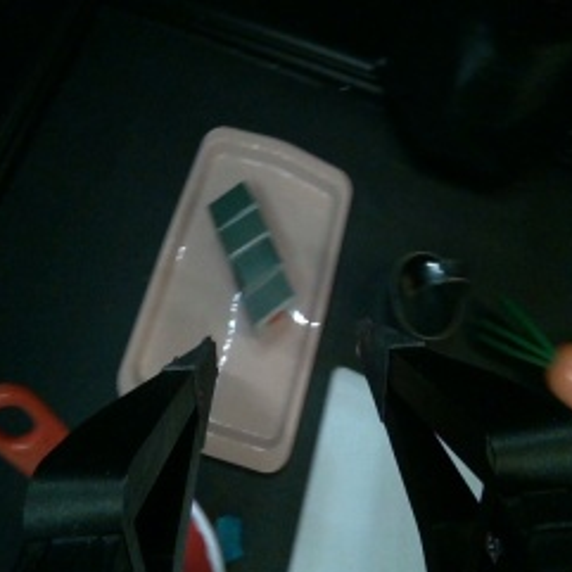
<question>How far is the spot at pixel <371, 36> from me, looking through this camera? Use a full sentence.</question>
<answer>In camera coordinates, the spot at pixel <371, 36> has a depth of 16.1 in.</answer>
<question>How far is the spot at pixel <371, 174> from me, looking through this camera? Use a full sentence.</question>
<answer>In camera coordinates, the spot at pixel <371, 174> has a depth of 14.7 in.</answer>
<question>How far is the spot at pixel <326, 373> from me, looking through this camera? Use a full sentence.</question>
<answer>In camera coordinates, the spot at pixel <326, 373> has a depth of 12.6 in.</answer>
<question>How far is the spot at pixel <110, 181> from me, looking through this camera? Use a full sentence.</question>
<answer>In camera coordinates, the spot at pixel <110, 181> has a depth of 14.4 in.</answer>
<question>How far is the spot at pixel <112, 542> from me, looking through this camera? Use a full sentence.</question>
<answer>In camera coordinates, the spot at pixel <112, 542> has a depth of 2.7 in.</answer>
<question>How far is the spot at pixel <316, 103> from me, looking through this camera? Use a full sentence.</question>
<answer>In camera coordinates, the spot at pixel <316, 103> has a depth of 15.6 in.</answer>
